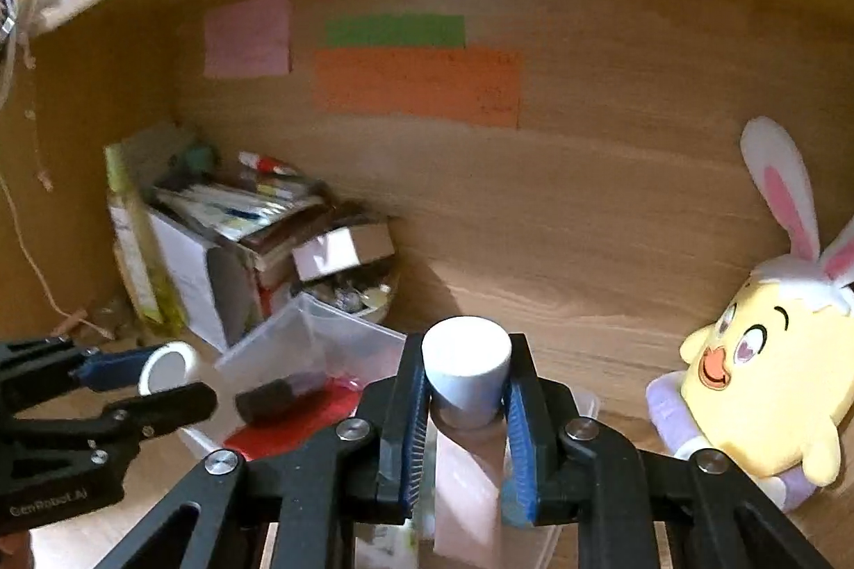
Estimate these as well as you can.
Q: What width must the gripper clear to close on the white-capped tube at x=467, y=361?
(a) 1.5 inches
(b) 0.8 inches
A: (b) 0.8 inches
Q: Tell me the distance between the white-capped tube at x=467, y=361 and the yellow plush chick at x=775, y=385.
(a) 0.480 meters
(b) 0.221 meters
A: (b) 0.221 meters
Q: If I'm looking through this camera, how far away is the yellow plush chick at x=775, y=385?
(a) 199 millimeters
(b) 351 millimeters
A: (a) 199 millimeters
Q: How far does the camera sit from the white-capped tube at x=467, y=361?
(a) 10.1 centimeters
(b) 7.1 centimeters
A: (a) 10.1 centimeters
